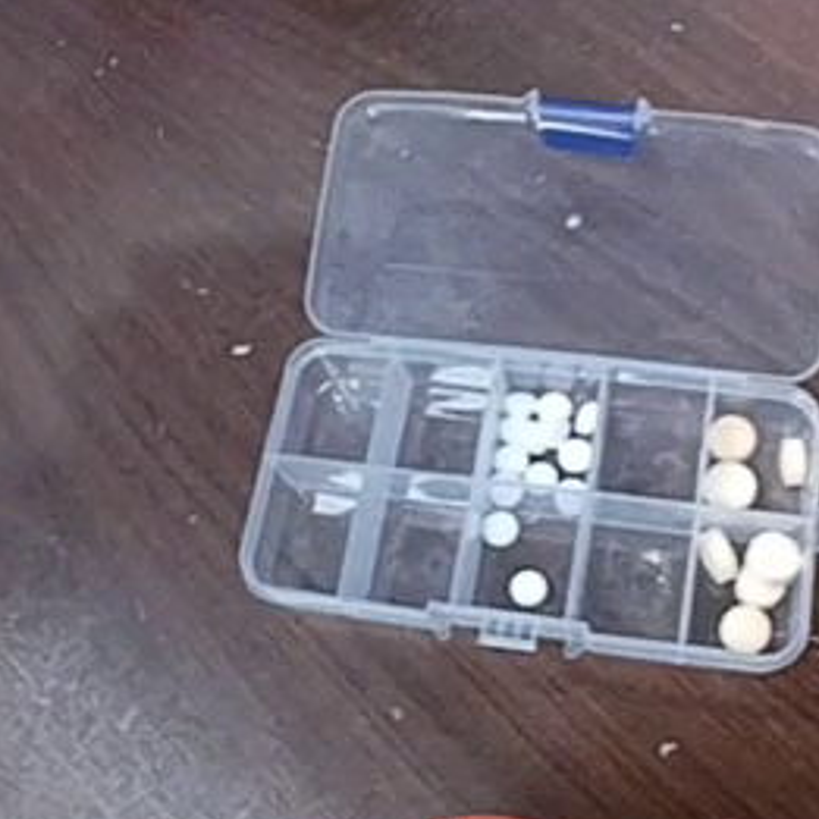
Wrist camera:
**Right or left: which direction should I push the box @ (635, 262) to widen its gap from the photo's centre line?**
Right

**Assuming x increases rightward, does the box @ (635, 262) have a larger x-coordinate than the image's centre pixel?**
Yes

